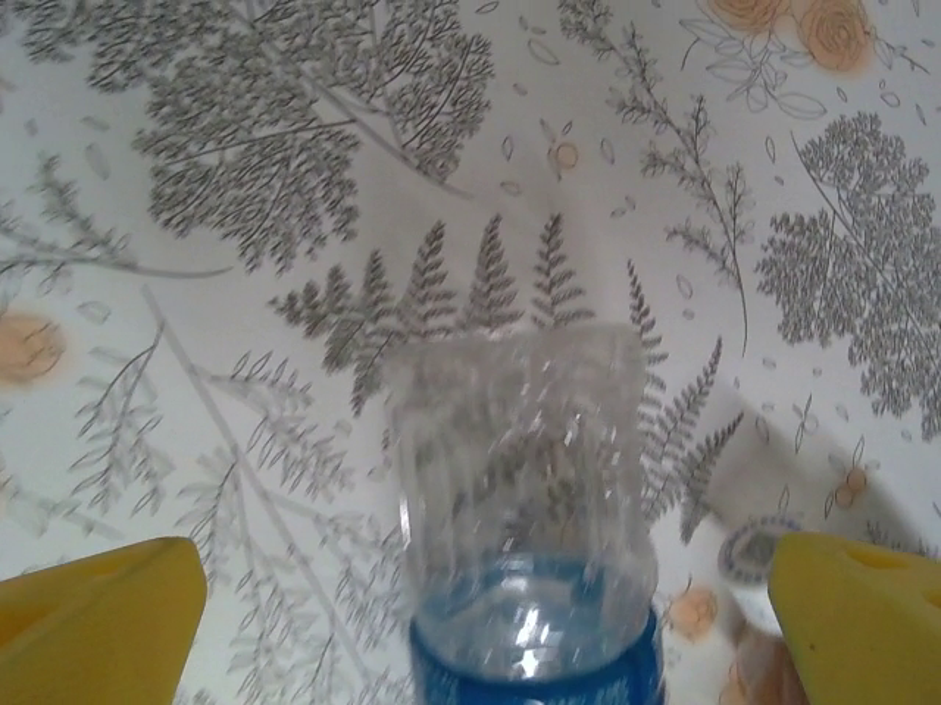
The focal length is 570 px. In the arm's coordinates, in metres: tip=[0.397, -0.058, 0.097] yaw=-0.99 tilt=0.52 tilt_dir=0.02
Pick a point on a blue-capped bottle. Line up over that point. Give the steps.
Blue-capped bottle: pixel (531, 564)
Where the gripper would land: (406, 464)
Offset right in the picture ≈ 0.021 m
Offset up in the picture ≈ -0.016 m
Picture right, in the arm's axes = (cos(yaw), sin(yaw)) = (cos(-0.99), sin(-0.99)) = (0.549, -0.836)
Picture up, in the arm's axes = (-sin(yaw), cos(yaw)) = (0.836, 0.549)
Move = offset right × picture right + offset up × picture up = 0.021 × (0.549, -0.836) + (-0.016) × (0.836, 0.549) = (-0.002, -0.026) m
New position = tip + move = (0.397, -0.058) + (-0.002, -0.026) = (0.395, -0.084) m
Distance to move = √((-0.002)² + (-0.026)²) = 0.026 m
Lined up to begin with (within 0.02 m)? 0.026 ≥ 0.02, so no
